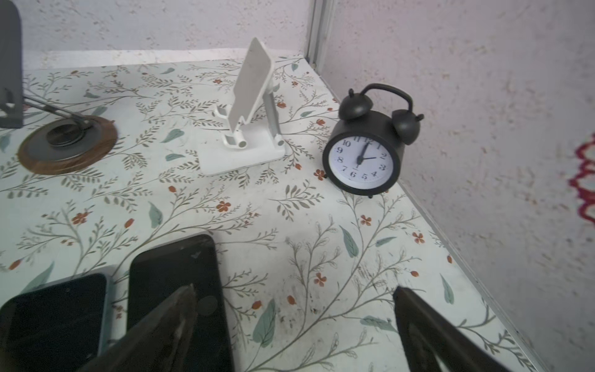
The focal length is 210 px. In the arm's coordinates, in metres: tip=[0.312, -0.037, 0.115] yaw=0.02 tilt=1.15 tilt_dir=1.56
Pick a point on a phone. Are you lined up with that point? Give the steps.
Phone: at (178, 264)
Where the gripper would land, going straight down: (283, 328)
Error right in the image ≈ -0.096 m
Error up in the image ≈ 0.044 m
Image right, in the arm's axes = (cos(yaw), sin(yaw)) = (cos(0.02), sin(0.02)) = (1.000, 0.020)
Image up, in the arm's axes = (-sin(yaw), cos(yaw)) = (-0.020, 1.000)
Move = error right × image right + error up × image up = -0.096 × (1.000, 0.020) + 0.044 × (-0.020, 1.000) = (-0.097, 0.042) m
Goal = tip + move = (0.312, -0.037) + (-0.097, 0.042) = (0.215, 0.005) m
Distance to move = √((-0.097)² + 0.042²) = 0.106 m
Lined up (within 0.02 m)? 0.106 ≥ 0.02, so no
